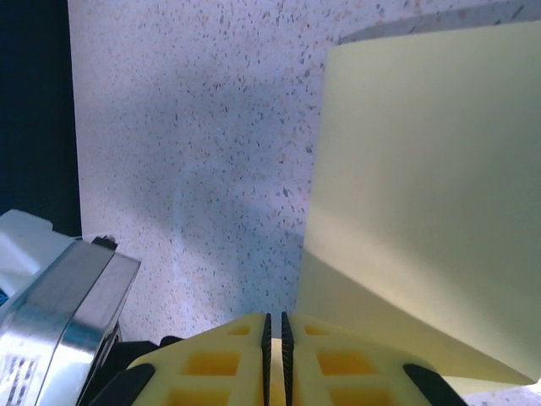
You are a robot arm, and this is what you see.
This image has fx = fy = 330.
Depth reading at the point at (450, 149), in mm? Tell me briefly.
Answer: About 109mm.
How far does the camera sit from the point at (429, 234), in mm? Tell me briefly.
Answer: 116mm, roughly.
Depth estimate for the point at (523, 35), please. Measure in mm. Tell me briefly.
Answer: Looks like 92mm.
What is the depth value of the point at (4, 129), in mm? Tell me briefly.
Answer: Its depth is about 538mm.
